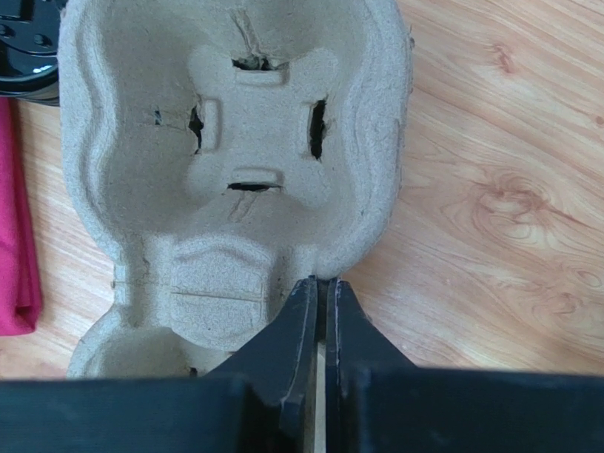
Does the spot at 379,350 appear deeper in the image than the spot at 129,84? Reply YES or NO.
NO

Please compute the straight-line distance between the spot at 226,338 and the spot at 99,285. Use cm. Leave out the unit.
13.0

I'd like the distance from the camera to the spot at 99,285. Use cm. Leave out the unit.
25.9

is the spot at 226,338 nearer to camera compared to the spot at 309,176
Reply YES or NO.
YES

